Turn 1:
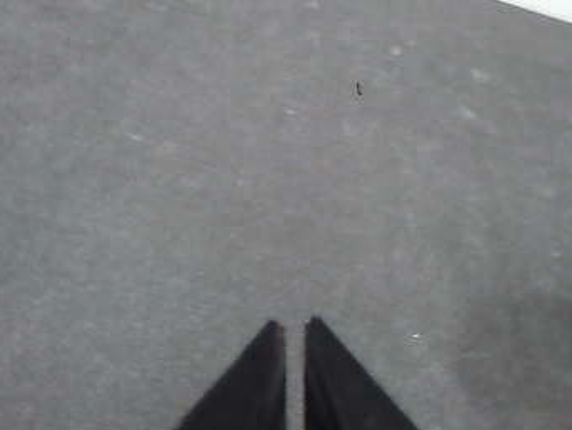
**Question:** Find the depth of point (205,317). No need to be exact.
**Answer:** It's about 286mm away.

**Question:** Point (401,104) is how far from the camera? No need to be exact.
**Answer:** Estimated at 474mm.

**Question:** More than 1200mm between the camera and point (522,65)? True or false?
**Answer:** false

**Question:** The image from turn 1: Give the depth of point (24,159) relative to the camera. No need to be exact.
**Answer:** It's about 326mm away.

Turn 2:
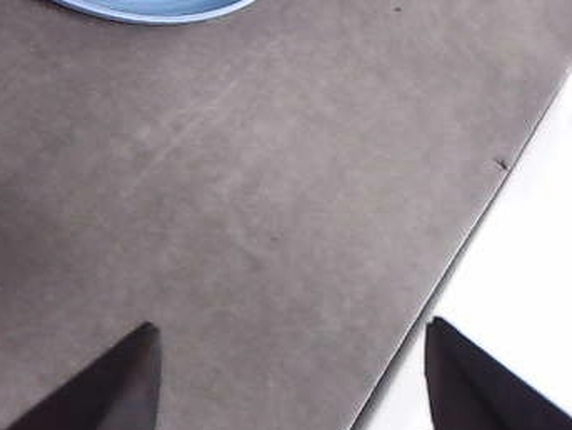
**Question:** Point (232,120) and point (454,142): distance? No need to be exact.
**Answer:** Close to 132mm.

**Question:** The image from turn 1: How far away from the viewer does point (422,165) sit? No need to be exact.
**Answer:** Looks like 421mm.

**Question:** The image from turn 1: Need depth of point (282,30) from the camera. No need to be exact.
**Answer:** The depth is 512mm.

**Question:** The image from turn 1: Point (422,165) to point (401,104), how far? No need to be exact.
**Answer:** Roughly 69mm in a straight line.

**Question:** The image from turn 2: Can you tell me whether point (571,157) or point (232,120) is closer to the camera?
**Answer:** It's point (232,120).

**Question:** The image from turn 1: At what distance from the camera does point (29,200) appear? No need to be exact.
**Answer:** Looks like 307mm.

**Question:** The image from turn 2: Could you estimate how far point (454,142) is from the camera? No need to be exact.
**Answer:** It's about 419mm away.

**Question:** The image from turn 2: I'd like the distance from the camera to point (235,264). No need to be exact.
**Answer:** I'd say 346mm.

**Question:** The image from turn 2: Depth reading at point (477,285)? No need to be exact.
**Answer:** 399mm from the camera.

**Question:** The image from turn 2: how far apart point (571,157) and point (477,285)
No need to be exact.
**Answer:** About 114mm apart.

